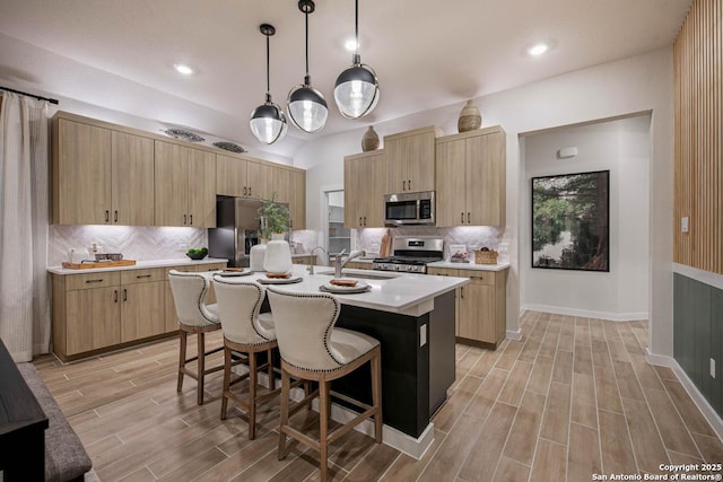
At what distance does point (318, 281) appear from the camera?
7.75 feet

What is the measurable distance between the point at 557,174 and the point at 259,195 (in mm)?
4859

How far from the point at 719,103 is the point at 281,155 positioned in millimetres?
5722

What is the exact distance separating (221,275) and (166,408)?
3.46 ft

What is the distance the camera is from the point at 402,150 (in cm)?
448

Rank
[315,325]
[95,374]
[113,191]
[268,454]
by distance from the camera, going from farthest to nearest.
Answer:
[113,191] > [95,374] > [268,454] > [315,325]

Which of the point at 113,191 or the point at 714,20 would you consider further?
the point at 113,191

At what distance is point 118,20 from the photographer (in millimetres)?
2762

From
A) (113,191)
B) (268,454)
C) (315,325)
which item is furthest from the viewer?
(113,191)

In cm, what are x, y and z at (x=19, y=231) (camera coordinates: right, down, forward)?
(-345, -9, 321)

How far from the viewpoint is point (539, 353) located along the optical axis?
348 centimetres

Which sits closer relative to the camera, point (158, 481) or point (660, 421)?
point (158, 481)

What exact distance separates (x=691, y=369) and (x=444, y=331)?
2127mm

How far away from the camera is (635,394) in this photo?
2.58 metres

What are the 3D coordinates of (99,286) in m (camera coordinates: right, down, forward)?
(-2.78, 0.48, 3.38)

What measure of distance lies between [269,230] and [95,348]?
2.43m

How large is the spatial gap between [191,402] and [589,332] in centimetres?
465

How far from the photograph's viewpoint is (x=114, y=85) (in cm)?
376

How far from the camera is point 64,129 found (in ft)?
10.9

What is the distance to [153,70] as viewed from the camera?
3605mm

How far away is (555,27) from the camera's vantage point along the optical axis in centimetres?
282

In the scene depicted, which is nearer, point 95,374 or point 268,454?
point 268,454

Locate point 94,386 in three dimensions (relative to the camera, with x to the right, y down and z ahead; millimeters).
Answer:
(-2308, 1259, 2744)
